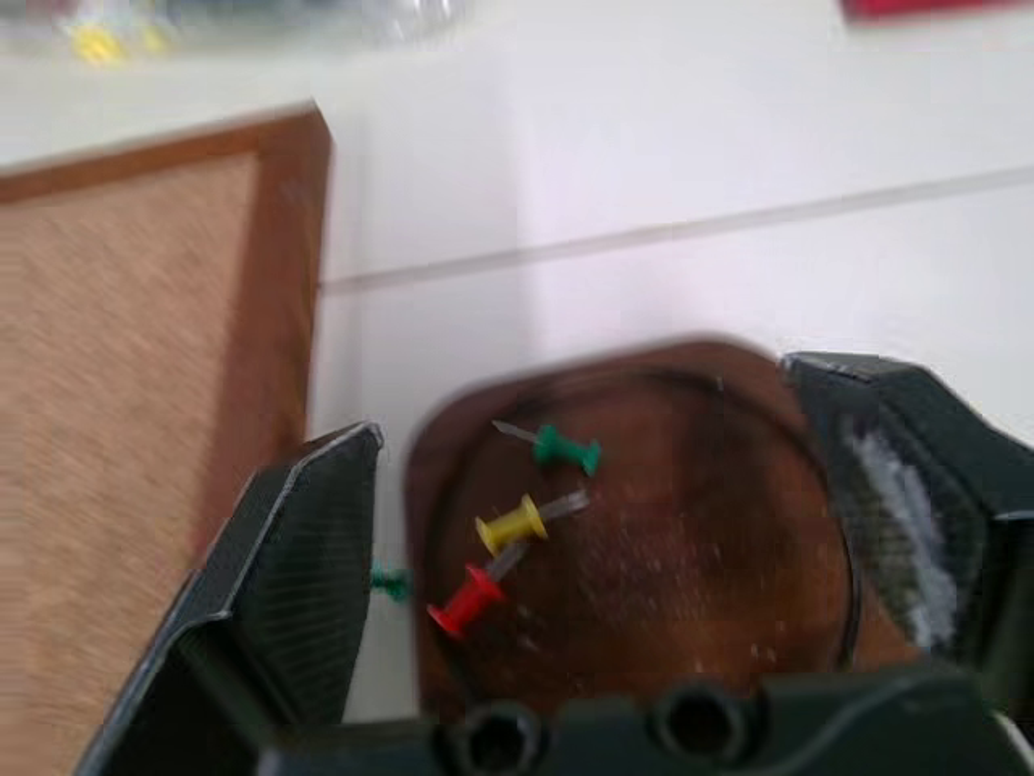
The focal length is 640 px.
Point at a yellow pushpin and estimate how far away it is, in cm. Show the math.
Location: (522, 524)
Edges: (483, 542), (584, 492)
Span in pixels = sqrt((584 - 483)^2 + (542 - 492)^2) = 113 px
Real span: about 2.6 cm
Distance = focal length * real span / span in pixels = 640 * 2.6 / 113 = 14.7 cm
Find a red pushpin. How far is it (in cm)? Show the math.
Location: (482, 590)
Edges: (440, 626), (525, 542)
Span in pixels = sqrt((525 - 440)^2 + (626 - 542)^2) = 120 px
Real span: about 2.6 cm
Distance = focal length * real span / span in pixels = 640 * 2.6 / 120 = 13.9 cm
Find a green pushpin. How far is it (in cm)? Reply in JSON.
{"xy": [551, 445], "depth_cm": 15.4}
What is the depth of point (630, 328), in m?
0.170
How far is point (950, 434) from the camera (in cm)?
6.7
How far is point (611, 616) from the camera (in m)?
0.135
